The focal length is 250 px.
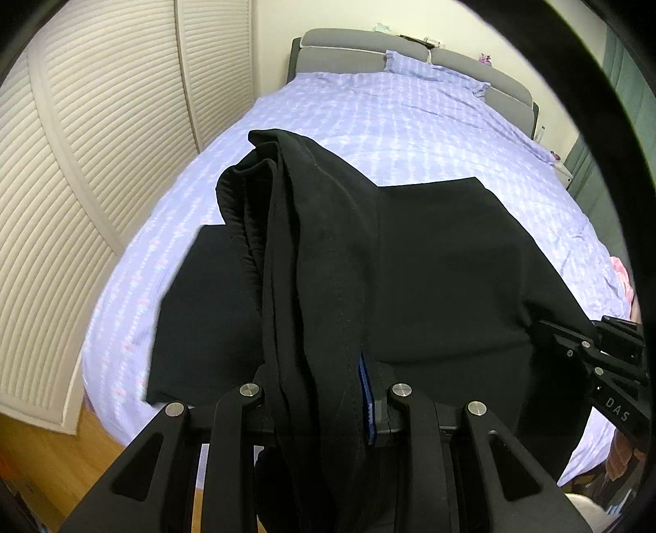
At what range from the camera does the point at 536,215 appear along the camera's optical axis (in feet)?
1.952

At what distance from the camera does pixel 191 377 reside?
0.282 meters

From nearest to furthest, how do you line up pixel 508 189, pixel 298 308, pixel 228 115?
pixel 298 308, pixel 508 189, pixel 228 115

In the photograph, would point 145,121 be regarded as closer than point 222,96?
Yes

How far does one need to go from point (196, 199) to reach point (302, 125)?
47.2cm

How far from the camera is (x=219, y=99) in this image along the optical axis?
1272 millimetres

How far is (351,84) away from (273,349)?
1.479m

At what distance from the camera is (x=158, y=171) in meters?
0.984

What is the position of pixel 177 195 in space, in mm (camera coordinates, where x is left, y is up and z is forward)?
(367, 204, 524)

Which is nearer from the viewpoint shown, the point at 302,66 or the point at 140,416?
the point at 140,416

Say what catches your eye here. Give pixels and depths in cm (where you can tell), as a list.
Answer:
- grey headboard [349, 41]
- pillow [435, 72]
- pants [209, 312]: 33.3 cm

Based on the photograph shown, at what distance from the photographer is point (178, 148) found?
1.078 metres

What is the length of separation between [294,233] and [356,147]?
2.257 ft

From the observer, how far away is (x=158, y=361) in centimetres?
29.5

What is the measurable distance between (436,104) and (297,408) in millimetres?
1451

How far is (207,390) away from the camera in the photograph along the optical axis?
27.2 centimetres

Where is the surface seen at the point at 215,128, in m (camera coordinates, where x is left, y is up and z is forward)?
(0.735, 1.001, 1.358)

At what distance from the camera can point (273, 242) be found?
9.1cm
